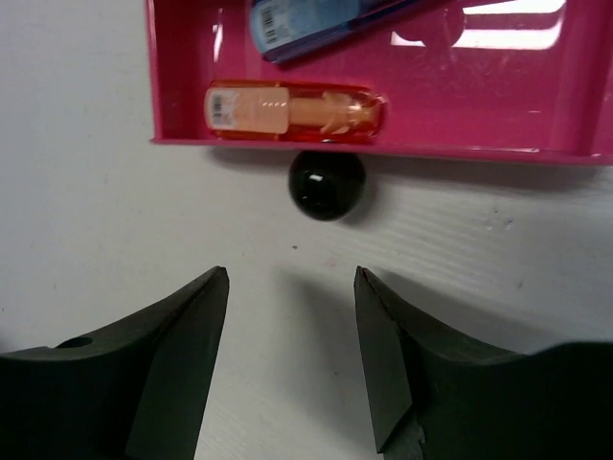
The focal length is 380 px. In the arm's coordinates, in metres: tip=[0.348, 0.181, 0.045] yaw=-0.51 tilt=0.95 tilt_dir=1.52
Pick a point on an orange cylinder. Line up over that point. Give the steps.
Orange cylinder: at (295, 110)
Spot straight below the gripper: (329, 267)
Error right in the image ≈ -0.003 m
Error up in the image ≈ 0.067 m
Image right, in the arm's axes = (cos(yaw), sin(yaw)) = (cos(-0.51), sin(-0.51)) = (0.873, -0.488)
Image up, in the arm's axes = (-sin(yaw), cos(yaw)) = (0.488, 0.873)
Move = error right * image right + error up * image up = -0.003 * (0.873, -0.488) + 0.067 * (0.488, 0.873) = (0.030, 0.060) m
New position = tip + move = (0.348, 0.181) + (0.030, 0.060) = (0.378, 0.241) m
Distance to move = sqrt(0.030^2 + 0.060^2) = 0.067 m
Already lined up (within 0.02 m)? 0.067 >= 0.02, so no
